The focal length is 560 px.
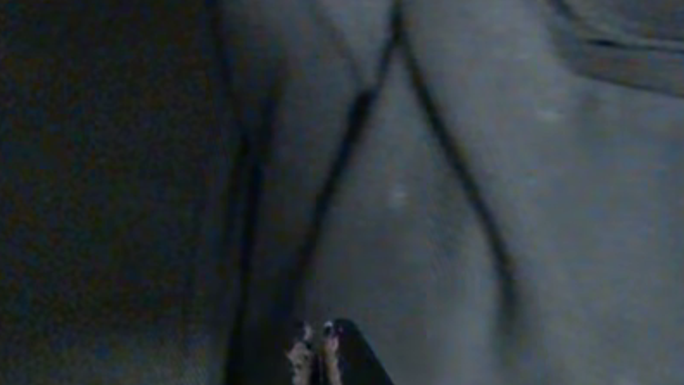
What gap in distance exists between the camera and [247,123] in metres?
0.137

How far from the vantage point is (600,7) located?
0.169 meters

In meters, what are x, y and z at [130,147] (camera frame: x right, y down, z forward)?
(-0.050, -0.011, 0.130)

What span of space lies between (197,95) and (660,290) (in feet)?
0.459

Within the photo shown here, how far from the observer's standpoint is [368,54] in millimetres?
144

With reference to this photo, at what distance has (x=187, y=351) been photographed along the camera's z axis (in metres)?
0.128

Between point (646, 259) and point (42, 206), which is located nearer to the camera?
point (42, 206)

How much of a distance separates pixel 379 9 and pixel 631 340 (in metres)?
0.114

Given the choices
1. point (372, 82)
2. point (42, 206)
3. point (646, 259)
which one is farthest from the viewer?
point (646, 259)

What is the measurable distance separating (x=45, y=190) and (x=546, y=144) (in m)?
0.127

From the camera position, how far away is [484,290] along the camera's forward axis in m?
0.146

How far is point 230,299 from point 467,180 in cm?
6.6

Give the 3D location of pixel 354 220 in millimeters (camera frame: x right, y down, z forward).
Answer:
(3, 7, 140)

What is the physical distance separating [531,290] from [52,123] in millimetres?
125

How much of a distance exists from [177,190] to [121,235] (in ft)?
0.052

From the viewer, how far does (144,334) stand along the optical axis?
0.126 m

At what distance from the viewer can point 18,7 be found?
12.5cm

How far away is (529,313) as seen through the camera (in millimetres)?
148

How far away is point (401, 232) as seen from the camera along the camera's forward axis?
0.142 metres

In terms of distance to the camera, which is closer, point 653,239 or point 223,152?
point 223,152

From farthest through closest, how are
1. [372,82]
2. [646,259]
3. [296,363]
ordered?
[646,259] → [372,82] → [296,363]

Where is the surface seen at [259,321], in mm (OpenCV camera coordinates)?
(-19, 30, 134)

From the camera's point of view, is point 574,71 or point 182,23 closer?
point 182,23
